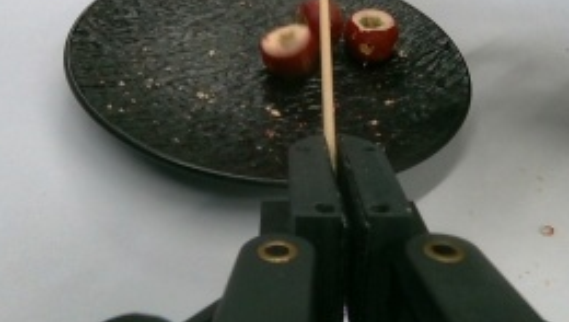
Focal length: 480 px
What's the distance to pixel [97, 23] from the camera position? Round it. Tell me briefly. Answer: About 0.25 m from the camera.
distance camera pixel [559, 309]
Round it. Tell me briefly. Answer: Pixel [559, 309] sits about 0.18 m away.
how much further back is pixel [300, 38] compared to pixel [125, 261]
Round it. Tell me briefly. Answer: 0.07 m more distance.
